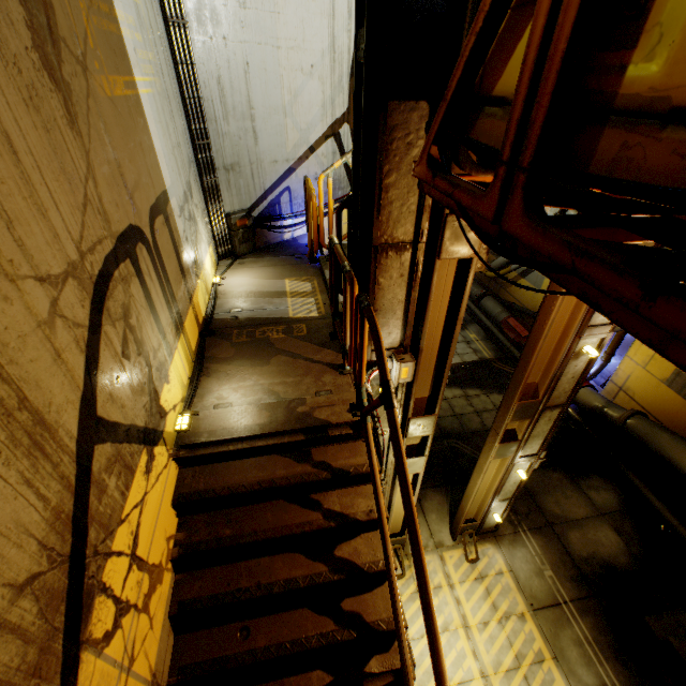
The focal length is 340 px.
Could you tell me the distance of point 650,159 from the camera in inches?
44.4

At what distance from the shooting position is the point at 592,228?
1.72 metres

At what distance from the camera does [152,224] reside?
11.3 feet

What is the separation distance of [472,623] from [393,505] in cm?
309

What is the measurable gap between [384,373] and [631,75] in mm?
1857

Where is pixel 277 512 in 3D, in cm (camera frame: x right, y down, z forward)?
(-63, 162, 327)

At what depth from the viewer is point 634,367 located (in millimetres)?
10641

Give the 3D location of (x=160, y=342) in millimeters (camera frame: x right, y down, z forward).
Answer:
(-1758, -5, 3299)

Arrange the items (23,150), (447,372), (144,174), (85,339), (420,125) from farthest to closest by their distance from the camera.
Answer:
1. (447,372)
2. (144,174)
3. (420,125)
4. (85,339)
5. (23,150)

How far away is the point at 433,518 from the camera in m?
8.70

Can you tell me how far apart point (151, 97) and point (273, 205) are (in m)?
3.35

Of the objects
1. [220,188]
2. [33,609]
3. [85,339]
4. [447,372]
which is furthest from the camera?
[220,188]

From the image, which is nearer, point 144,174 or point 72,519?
point 72,519

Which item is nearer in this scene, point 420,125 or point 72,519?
point 72,519

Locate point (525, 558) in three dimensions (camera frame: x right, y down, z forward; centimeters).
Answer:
(425, 502, 797)

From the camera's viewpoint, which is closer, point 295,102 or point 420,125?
point 420,125

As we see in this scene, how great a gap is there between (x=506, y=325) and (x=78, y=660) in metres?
15.5

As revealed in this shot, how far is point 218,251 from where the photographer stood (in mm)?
6566

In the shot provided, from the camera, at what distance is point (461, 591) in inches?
294

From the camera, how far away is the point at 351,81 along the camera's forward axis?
7160 millimetres

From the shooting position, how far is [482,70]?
193cm

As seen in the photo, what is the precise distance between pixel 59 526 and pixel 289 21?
758cm

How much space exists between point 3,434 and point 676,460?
12294 millimetres
